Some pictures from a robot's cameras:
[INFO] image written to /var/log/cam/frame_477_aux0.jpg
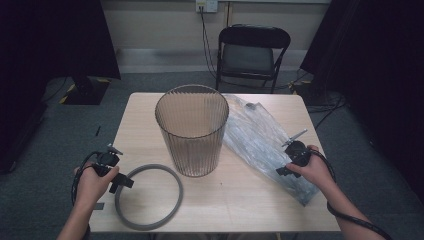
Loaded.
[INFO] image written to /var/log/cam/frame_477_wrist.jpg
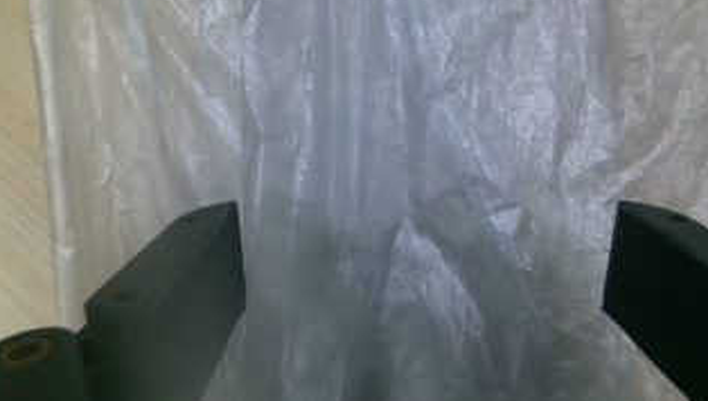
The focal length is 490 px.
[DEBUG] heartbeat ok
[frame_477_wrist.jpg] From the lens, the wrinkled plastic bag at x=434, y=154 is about 12.7cm away.
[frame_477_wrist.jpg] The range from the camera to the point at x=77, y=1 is 13.3cm.
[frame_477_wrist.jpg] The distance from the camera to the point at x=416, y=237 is 12.7cm.
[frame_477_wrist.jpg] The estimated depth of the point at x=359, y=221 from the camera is 12.7cm.
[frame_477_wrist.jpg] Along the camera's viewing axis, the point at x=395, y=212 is 12.7cm out.
